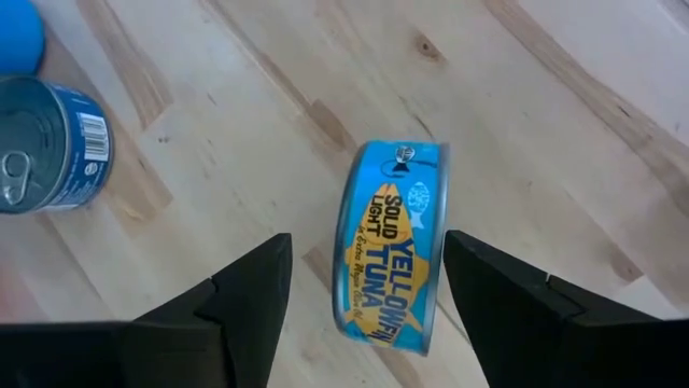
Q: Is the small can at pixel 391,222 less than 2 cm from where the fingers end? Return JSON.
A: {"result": true}
